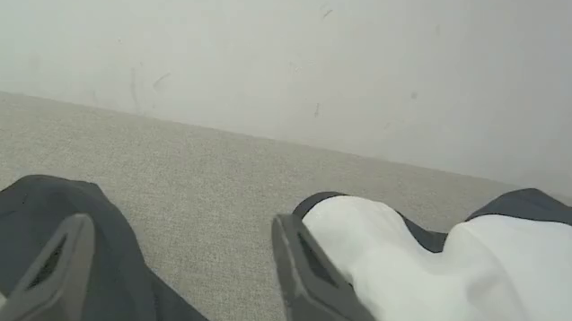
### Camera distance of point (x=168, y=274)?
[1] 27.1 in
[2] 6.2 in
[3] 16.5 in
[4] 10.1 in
[4] 10.1 in

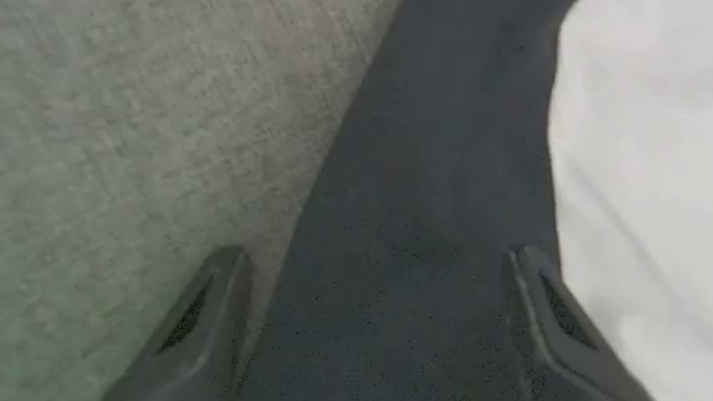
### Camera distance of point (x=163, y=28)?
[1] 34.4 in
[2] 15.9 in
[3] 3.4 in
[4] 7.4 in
[3] 3.4 in

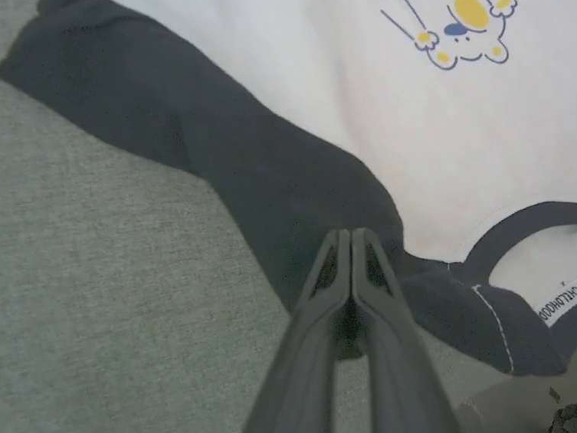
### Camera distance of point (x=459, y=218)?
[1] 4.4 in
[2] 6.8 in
[2] 6.8 in

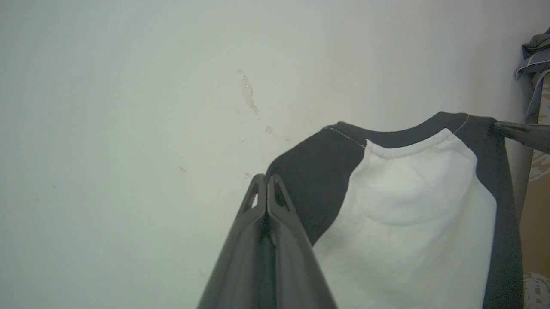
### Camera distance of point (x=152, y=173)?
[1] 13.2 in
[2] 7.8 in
[1] 13.2 in

